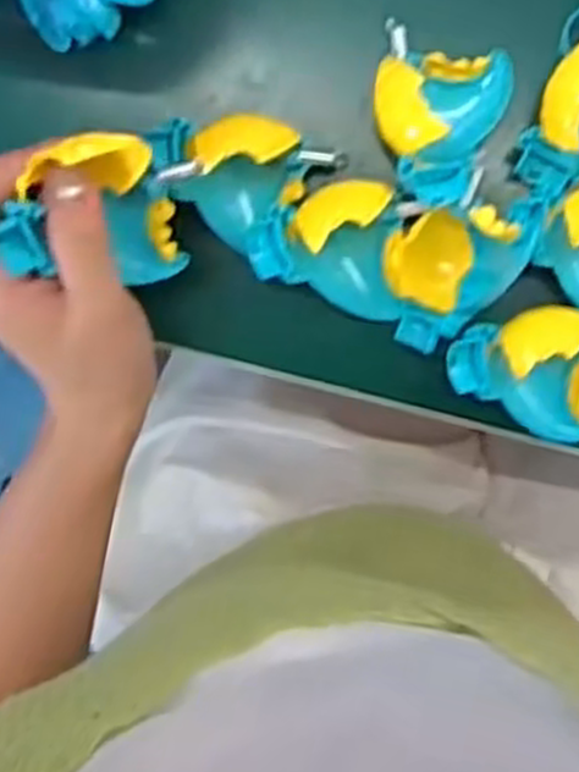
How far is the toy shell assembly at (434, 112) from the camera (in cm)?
40.7
